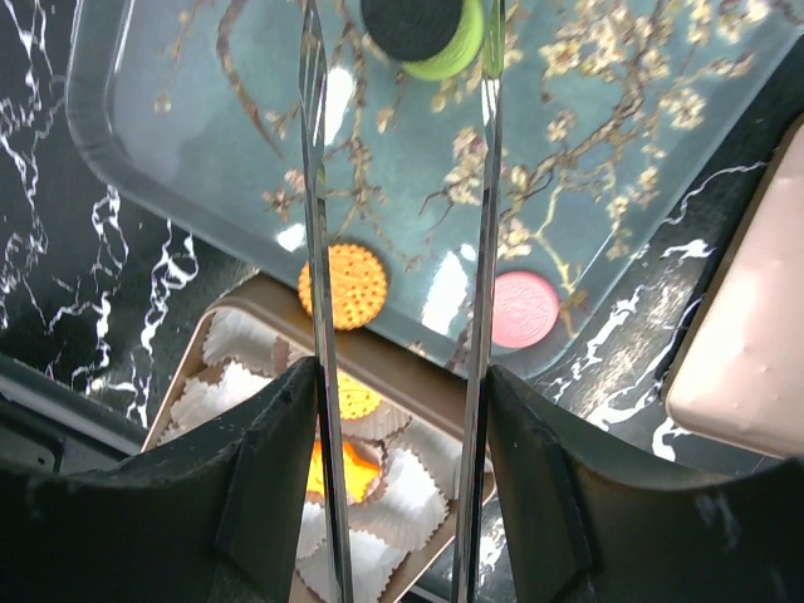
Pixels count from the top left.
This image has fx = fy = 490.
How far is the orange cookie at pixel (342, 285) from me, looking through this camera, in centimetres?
26.8

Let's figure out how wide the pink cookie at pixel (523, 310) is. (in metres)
0.036

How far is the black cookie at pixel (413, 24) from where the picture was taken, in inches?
8.5

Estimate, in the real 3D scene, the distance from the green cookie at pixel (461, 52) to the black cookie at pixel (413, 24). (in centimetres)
2.7

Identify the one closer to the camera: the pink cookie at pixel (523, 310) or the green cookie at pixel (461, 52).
green cookie

